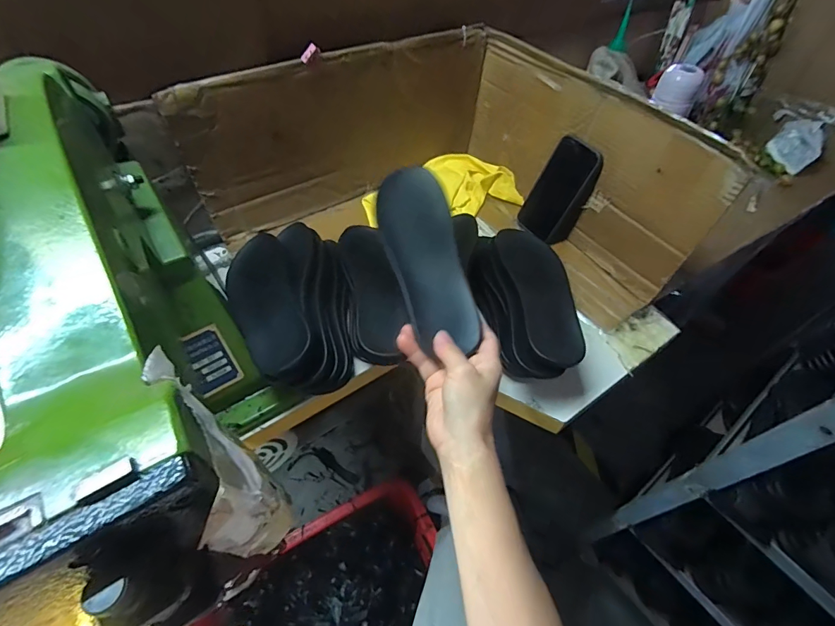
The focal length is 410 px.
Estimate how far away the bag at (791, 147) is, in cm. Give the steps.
Opposite edges: (821, 121), (779, 165)
Real size ~ 14.7 cm
Size in the image = sqrt((821 - 779)**2 + (165 - 121)**2) = 61 px
Depth = focal length * real size / size in the image = 410 * 14.7 / 61 = 98.8 cm
